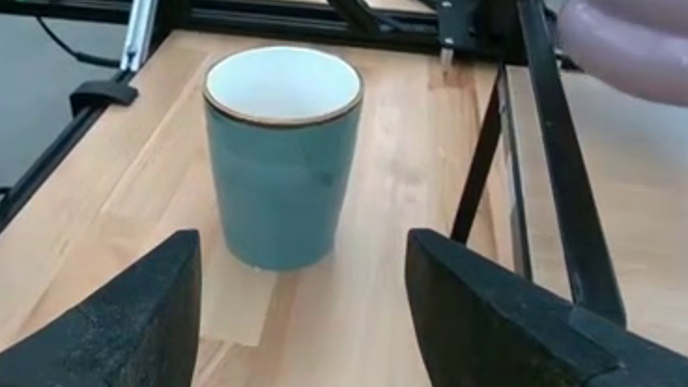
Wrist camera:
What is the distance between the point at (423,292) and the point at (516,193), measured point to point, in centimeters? 14.4
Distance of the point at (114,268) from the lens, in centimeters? 37.6
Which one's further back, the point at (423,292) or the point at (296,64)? point at (296,64)
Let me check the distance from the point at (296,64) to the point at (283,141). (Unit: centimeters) 6.5
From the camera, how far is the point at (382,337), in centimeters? 36.1
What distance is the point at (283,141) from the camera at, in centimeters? 32.4
